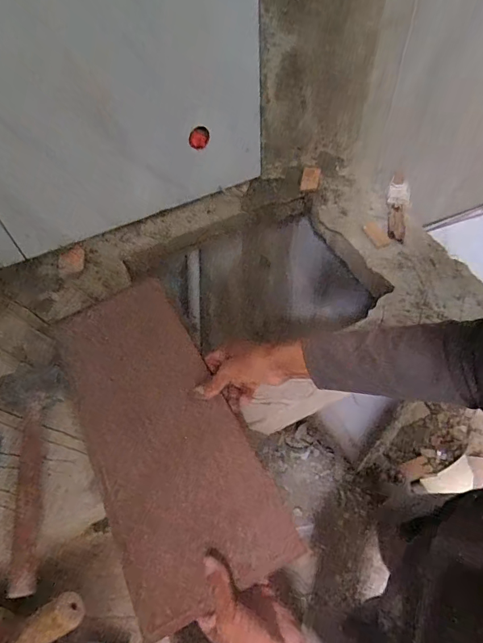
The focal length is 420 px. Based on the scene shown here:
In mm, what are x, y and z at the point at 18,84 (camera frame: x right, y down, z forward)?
(-326, -345, 622)

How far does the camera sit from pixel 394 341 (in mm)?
466

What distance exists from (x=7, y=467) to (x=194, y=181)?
61.7cm

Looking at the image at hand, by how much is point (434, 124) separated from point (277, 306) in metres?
0.689

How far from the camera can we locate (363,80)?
0.990 meters

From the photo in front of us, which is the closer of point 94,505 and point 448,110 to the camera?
point 94,505

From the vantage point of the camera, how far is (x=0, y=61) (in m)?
0.592

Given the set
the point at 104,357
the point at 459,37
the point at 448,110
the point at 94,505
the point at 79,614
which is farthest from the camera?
the point at 448,110

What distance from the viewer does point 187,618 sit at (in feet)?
1.408

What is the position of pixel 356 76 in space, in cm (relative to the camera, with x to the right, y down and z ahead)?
(25.8, -54.9, 97.5)

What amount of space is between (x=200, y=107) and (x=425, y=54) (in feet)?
1.734

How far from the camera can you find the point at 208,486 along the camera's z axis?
1.663 ft

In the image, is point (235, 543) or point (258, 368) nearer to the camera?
point (235, 543)

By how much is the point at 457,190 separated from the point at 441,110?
0.487m

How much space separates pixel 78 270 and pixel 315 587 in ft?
3.803

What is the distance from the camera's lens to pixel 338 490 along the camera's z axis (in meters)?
1.372

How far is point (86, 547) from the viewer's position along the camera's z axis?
660 millimetres

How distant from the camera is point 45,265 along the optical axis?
79.8 cm

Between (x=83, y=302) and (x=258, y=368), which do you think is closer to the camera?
(x=258, y=368)

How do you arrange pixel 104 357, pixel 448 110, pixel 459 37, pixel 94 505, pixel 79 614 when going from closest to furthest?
pixel 79 614 → pixel 94 505 → pixel 104 357 → pixel 459 37 → pixel 448 110

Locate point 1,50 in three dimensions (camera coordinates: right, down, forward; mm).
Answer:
(-330, -372, 588)

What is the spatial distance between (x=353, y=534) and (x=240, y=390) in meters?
0.993

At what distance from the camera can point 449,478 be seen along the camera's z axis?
138.6cm
